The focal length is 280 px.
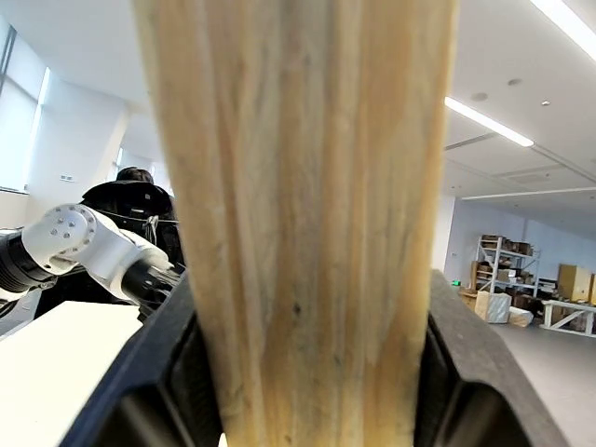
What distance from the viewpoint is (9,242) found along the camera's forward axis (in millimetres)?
298

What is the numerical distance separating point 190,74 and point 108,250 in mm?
313

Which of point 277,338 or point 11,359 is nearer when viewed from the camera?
point 277,338

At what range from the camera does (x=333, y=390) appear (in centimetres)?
6.3

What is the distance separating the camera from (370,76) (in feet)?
0.154

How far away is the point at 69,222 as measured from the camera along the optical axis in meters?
0.294

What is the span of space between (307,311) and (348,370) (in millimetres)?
16

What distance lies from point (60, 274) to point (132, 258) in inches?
3.93

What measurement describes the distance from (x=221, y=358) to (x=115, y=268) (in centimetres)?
28.5

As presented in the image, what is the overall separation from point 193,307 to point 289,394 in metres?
0.029

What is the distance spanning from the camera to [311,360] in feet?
0.200

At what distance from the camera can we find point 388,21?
45 mm

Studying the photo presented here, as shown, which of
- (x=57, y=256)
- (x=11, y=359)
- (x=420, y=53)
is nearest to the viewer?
(x=420, y=53)

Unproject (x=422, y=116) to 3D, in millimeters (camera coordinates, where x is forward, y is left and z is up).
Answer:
(49, -20, 21)

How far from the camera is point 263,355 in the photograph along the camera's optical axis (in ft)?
0.201

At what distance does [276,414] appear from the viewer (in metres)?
0.066

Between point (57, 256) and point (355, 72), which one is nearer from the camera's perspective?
point (355, 72)

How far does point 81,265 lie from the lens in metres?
0.314

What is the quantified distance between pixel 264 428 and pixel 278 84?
0.243 feet

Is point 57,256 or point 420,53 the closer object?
point 420,53

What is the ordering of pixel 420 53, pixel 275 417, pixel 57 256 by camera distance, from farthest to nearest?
1. pixel 57 256
2. pixel 275 417
3. pixel 420 53

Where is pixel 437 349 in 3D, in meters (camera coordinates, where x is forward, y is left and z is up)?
(0.056, -0.025, -0.022)

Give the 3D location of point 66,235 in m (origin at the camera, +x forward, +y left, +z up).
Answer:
(0.291, 0.248, 0.003)
